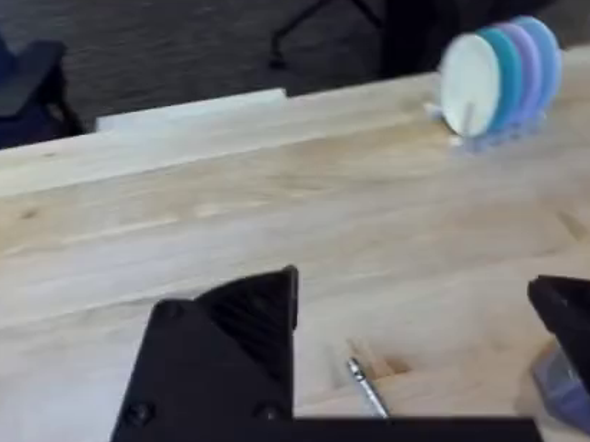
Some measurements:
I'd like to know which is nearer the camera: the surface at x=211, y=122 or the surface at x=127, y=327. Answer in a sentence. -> Comparing how far the surface at x=211, y=122 and the surface at x=127, y=327 are from the camera, the nearer is the surface at x=127, y=327.
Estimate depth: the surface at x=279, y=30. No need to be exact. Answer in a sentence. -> The depth at the surface at x=279, y=30 is 207 cm.
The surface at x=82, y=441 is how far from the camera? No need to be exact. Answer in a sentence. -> The surface at x=82, y=441 appears at a camera distance of 45 cm.
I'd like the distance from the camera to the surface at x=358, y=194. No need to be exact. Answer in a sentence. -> The z-distance from the camera to the surface at x=358, y=194 is 59 cm.
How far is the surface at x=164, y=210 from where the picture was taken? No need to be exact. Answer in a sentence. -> The estimated depth of the surface at x=164, y=210 from the camera is 60 cm.
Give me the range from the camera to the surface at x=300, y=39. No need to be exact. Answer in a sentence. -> The camera sees the surface at x=300, y=39 at a depth of 214 cm.
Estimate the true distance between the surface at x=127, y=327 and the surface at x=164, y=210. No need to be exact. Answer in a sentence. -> Measured point to point, the surface at x=127, y=327 and the surface at x=164, y=210 are 14 cm apart.
